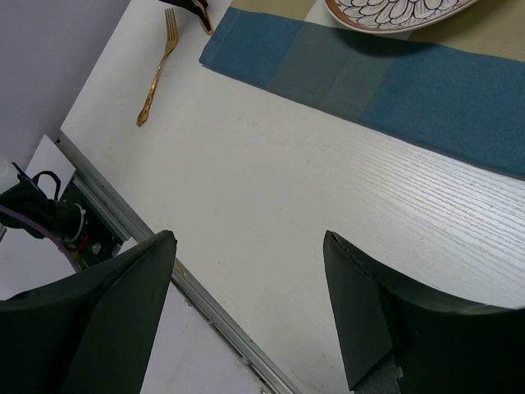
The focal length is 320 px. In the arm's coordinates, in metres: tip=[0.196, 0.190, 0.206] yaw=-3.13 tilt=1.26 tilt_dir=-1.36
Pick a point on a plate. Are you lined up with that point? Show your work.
Plate: pixel (376, 16)
Spot straight below the gripper: (358, 274)
Error right in the picture ≈ 0.048 m
Error up in the picture ≈ 0.272 m
Picture right, in the arm's axes = (cos(yaw), sin(yaw)) = (cos(-3.13), sin(-3.13)) = (-1.000, -0.012)
Picture up, in the arm's axes = (-sin(yaw), cos(yaw)) = (0.012, -1.000)
Move = error right * picture right + error up * picture up = 0.048 * (-1.000, -0.012) + 0.272 * (0.012, -1.000) = (-0.045, -0.273) m
Goal = tip + move = (0.196, 0.190) + (-0.045, -0.273) = (0.151, -0.083) m
Length of the move = sqrt((-0.045)^2 + (-0.273)^2) = 0.277 m
Lined up (within 0.02 m)? 0.277 >= 0.02, so no
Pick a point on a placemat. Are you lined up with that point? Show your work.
Placemat: pixel (441, 86)
Spot straight below the gripper: (358, 274)
Error right in the picture ≈ 0.096 m
Error up in the picture ≈ 0.171 m
Picture right, in the arm's axes = (cos(yaw), sin(yaw)) = (cos(-3.13), sin(-3.13)) = (-1.000, -0.012)
Picture up, in the arm's axes = (-sin(yaw), cos(yaw)) = (0.012, -1.000)
Move = error right * picture right + error up * picture up = 0.096 * (-1.000, -0.012) + 0.171 * (0.012, -1.000) = (-0.094, -0.172) m
Goal = tip + move = (0.196, 0.190) + (-0.094, -0.172) = (0.102, 0.018) m
Length of the move = sqrt((-0.094)^2 + (-0.172)^2) = 0.196 m
Lined up (within 0.02 m)? 0.196 >= 0.02, so no
